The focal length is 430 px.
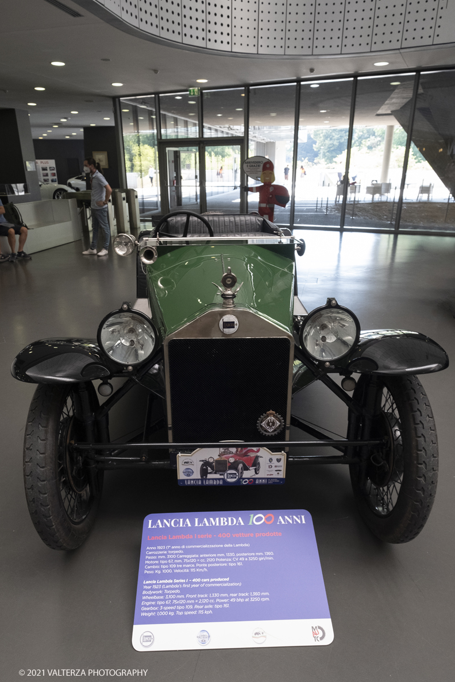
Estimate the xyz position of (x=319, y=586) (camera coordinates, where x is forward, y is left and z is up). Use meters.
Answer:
(1.47, -0.32, -0.84)

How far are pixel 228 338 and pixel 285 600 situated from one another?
2.93 feet

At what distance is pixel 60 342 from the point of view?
175 centimetres

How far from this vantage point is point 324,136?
9984 millimetres

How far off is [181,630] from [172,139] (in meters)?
11.1

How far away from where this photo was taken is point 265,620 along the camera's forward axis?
54.2 inches

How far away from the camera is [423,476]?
1.54m

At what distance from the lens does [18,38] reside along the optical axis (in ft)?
18.7

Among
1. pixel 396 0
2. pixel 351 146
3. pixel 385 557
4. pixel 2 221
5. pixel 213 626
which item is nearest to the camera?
pixel 213 626

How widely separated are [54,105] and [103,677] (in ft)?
44.5

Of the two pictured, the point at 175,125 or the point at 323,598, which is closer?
the point at 323,598

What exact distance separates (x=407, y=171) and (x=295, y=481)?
9572mm

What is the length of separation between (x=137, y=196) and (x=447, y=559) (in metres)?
10.7

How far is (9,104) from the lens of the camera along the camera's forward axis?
1163 cm

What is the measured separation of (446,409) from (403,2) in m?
6.52

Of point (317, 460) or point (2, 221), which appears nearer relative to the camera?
point (317, 460)

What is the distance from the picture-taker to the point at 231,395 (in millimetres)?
1584

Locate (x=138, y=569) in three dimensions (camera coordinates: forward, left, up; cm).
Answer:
(159, 33, -85)

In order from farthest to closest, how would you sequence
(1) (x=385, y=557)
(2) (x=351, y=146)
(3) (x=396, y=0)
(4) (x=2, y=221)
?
(2) (x=351, y=146) > (4) (x=2, y=221) > (3) (x=396, y=0) > (1) (x=385, y=557)

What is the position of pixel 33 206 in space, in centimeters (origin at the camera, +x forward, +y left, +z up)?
(913, 415, 287)

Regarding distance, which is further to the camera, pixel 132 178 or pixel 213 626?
pixel 132 178

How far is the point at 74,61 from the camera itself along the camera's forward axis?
700 centimetres

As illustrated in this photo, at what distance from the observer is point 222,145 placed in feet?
34.1
